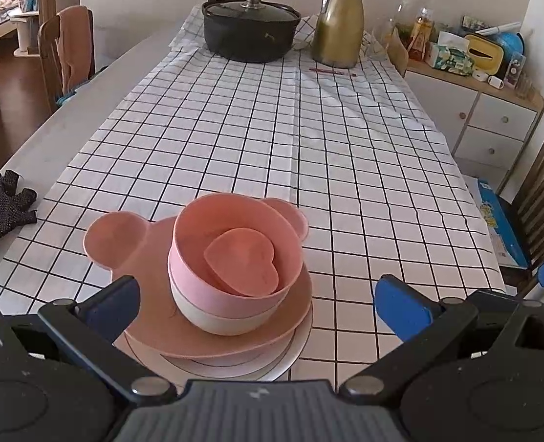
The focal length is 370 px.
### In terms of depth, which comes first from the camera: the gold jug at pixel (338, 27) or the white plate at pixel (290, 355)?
white plate

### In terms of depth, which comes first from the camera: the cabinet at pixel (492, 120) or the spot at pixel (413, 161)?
spot at pixel (413, 161)

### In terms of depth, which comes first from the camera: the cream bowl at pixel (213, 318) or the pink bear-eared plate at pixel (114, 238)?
cream bowl

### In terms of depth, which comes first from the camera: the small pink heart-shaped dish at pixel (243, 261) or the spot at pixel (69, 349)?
spot at pixel (69, 349)

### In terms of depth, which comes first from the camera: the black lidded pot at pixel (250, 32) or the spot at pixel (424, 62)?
black lidded pot at pixel (250, 32)

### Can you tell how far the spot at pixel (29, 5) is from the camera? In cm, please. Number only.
228.3

